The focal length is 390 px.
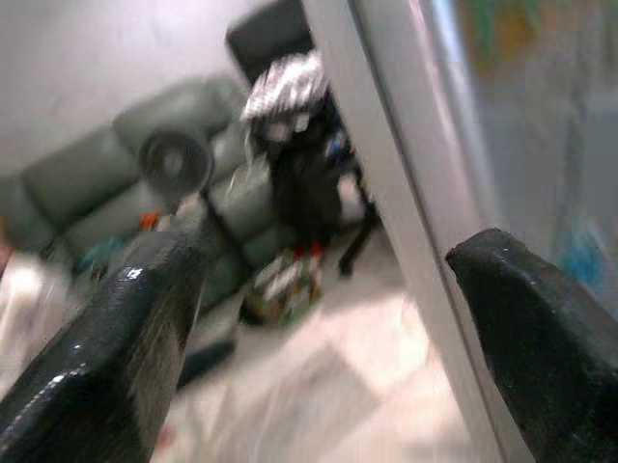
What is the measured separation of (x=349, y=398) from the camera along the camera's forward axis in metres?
0.97

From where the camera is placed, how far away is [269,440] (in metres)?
0.98

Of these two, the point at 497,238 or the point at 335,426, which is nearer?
the point at 497,238

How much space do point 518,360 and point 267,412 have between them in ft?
3.64

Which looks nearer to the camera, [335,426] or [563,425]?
[563,425]

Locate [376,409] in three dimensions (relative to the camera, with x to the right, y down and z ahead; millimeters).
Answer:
(158, 429, 914)

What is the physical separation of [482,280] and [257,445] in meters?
1.06

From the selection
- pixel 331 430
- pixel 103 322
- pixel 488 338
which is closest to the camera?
pixel 103 322

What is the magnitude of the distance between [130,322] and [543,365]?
0.233 feet

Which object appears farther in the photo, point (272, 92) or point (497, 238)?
point (272, 92)

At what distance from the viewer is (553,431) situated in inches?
2.61

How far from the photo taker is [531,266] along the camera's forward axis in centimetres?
7.3

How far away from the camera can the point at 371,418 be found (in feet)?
2.96

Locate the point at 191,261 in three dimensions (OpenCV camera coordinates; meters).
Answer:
(-0.026, 0.008, 0.085)

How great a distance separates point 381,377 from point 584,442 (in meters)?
0.99

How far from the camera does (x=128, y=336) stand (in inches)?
2.39

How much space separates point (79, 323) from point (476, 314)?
80mm

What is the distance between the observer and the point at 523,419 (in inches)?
2.84

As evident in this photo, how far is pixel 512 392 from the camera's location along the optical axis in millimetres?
76

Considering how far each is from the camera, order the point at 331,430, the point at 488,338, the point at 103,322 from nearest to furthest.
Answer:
the point at 103,322 → the point at 488,338 → the point at 331,430

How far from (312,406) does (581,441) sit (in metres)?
1.04

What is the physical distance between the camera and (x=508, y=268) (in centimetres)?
7.5

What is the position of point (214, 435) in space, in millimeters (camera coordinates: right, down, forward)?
(-260, 575, 1070)
